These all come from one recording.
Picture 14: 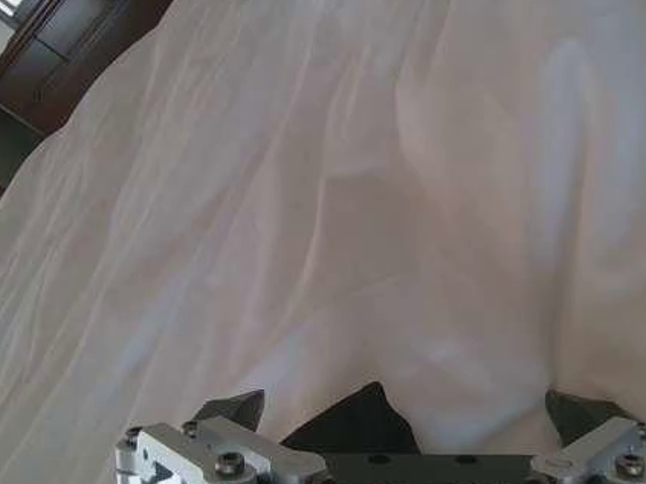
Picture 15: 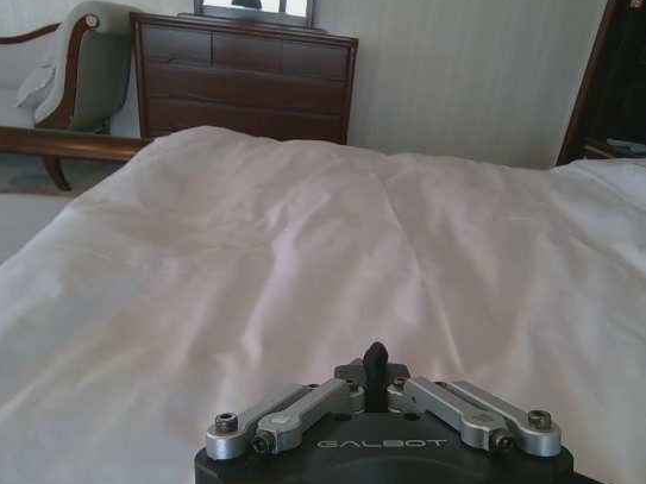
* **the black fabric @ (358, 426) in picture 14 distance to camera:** 20 centimeters.
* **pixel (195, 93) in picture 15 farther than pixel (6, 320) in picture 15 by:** 219 centimeters.
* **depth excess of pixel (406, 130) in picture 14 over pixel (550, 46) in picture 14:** 6 centimeters.
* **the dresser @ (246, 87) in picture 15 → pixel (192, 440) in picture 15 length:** 247 centimeters.
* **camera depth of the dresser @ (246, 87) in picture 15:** 257 centimeters.
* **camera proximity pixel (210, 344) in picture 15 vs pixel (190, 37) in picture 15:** Pixel (210, 344) in picture 15.
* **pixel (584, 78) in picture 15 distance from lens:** 303 centimeters.
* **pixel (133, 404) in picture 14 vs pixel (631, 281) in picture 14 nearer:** Pixel (631, 281) in picture 14.
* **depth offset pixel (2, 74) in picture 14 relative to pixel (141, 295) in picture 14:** 244 centimeters.
